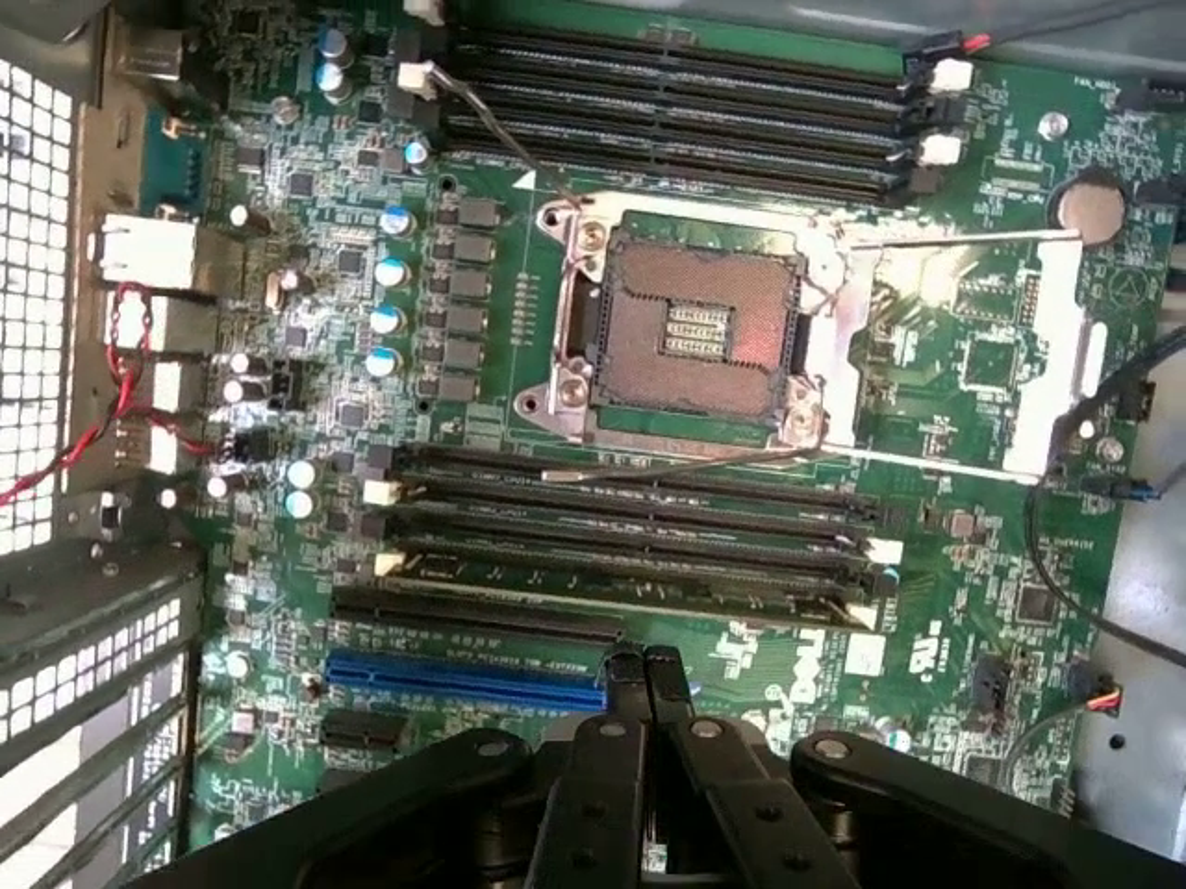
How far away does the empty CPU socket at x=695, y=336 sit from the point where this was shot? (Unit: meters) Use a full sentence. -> The empty CPU socket at x=695, y=336 appears at a camera distance of 0.22 meters.
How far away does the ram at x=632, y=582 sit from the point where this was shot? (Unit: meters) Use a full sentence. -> The ram at x=632, y=582 appears at a camera distance of 0.22 meters.
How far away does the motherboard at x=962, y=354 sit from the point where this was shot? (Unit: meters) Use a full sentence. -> The motherboard at x=962, y=354 appears at a camera distance of 0.22 meters.
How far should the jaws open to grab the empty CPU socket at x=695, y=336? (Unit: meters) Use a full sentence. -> Width-wise, the empty CPU socket at x=695, y=336 comes in at 0.06 meters.
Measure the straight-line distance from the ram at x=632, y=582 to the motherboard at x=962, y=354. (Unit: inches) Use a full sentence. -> The distance of the ram at x=632, y=582 from the motherboard at x=962, y=354 is about 5 inches.
